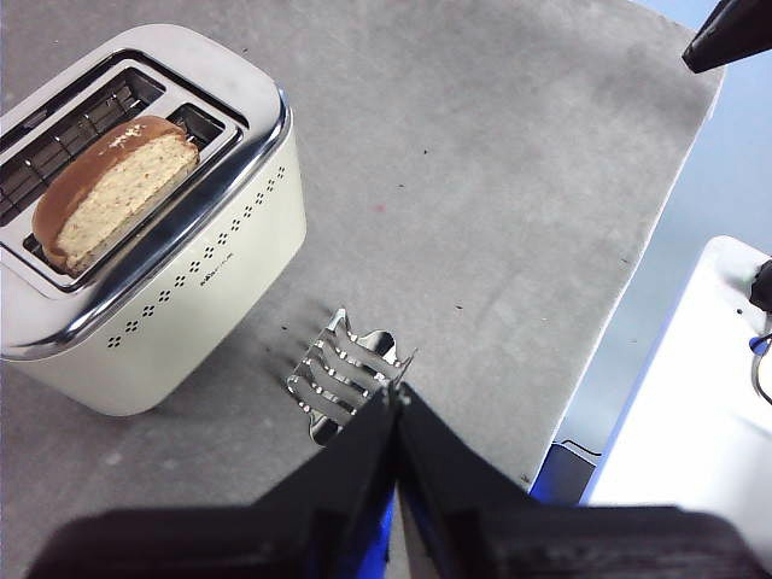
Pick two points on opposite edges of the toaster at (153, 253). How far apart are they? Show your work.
Real span ~ 29.1 cm
Edge pixels: (153, 25), (153, 405)
Span in pixels = 405 - 25 = 380 px
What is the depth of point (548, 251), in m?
0.56
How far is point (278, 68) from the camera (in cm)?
64.0
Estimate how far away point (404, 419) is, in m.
0.11
